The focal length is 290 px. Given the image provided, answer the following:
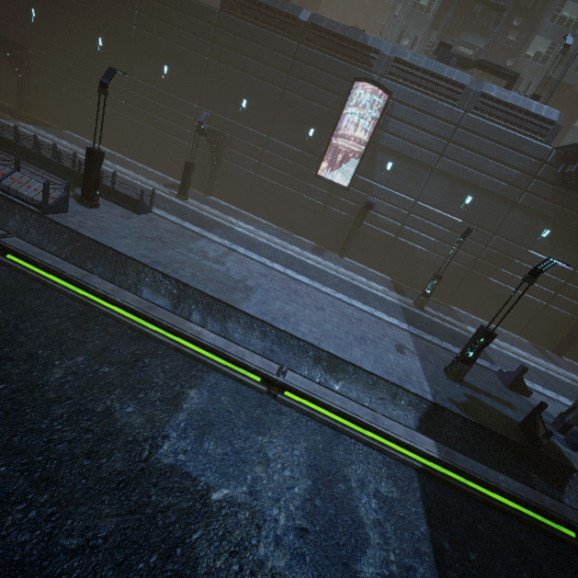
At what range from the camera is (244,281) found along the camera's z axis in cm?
1263

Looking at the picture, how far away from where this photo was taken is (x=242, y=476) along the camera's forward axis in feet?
21.4

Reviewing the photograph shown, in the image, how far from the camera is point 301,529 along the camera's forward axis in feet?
19.8

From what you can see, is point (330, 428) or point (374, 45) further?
point (374, 45)

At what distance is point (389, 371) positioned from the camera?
35.0ft

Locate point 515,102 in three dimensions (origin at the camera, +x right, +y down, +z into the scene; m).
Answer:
(14.50, -11.94, 18.64)

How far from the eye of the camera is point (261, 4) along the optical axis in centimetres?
1977

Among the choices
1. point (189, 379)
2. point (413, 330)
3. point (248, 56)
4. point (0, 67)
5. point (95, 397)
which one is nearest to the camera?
point (95, 397)

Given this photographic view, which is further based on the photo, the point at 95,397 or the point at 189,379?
the point at 189,379

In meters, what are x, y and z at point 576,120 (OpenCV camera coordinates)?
(30.21, -17.69, 30.62)

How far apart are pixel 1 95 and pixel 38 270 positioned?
28817mm

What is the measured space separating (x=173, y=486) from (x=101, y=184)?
1441 cm

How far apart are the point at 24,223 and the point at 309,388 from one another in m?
12.0

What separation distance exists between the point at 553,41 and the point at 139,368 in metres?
42.9

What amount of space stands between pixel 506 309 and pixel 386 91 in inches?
712

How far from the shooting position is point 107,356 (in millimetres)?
7945

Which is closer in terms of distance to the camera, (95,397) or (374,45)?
(95,397)

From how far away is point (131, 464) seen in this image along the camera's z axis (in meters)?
5.90

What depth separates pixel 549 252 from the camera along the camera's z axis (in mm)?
20659

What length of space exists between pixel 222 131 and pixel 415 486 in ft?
76.0

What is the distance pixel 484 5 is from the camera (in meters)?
25.8

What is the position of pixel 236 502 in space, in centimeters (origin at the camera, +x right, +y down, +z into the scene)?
(-107, 434, 603)

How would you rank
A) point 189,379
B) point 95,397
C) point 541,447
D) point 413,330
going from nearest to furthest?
point 95,397, point 189,379, point 541,447, point 413,330
